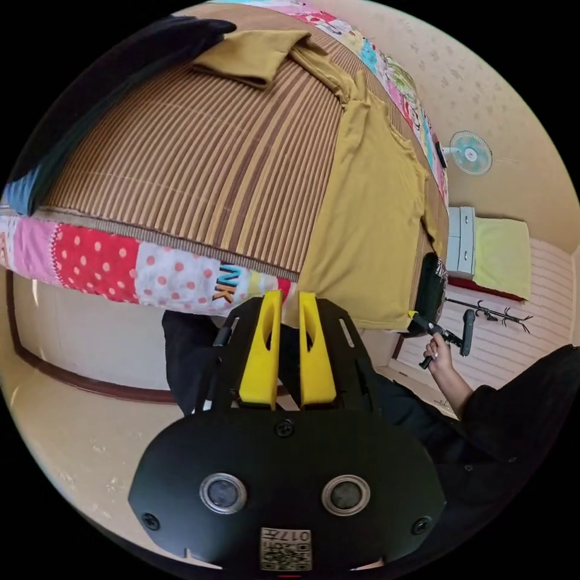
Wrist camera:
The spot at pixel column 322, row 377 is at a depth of 6.9 centimeters.
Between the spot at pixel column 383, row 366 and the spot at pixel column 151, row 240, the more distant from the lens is the spot at pixel column 383, row 366.
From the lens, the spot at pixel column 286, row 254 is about 16.9 centimeters away.
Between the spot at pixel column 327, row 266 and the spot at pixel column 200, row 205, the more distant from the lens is the spot at pixel column 327, row 266.
